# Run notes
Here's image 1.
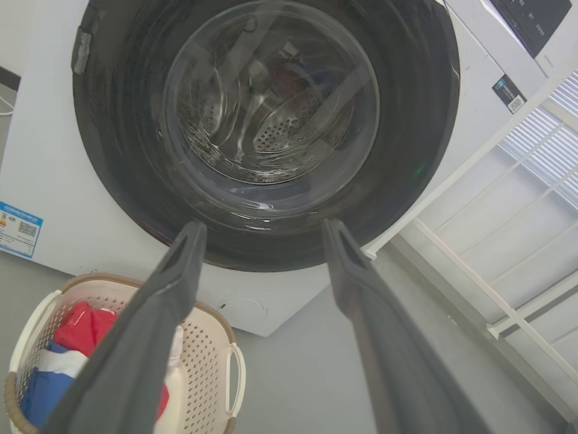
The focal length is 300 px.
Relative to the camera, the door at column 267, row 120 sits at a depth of 45 centimetres.
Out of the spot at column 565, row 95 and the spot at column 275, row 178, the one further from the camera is the spot at column 565, row 95.
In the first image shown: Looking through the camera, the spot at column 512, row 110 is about 45 centimetres away.
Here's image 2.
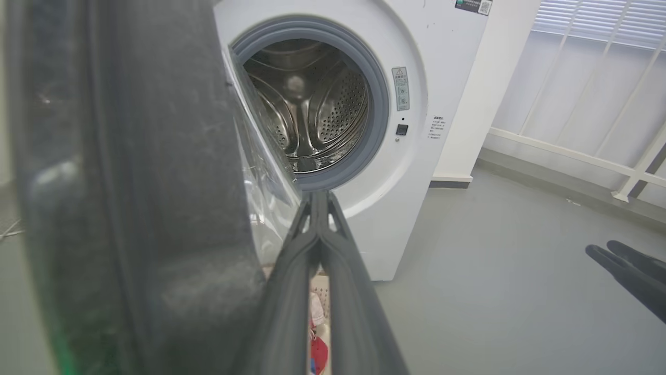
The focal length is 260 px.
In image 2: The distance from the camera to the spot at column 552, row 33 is 139 centimetres.
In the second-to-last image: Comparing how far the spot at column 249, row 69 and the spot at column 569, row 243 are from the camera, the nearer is the spot at column 249, row 69.
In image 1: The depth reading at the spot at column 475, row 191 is 178 centimetres.
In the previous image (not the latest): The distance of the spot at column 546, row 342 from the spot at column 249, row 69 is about 222 centimetres.
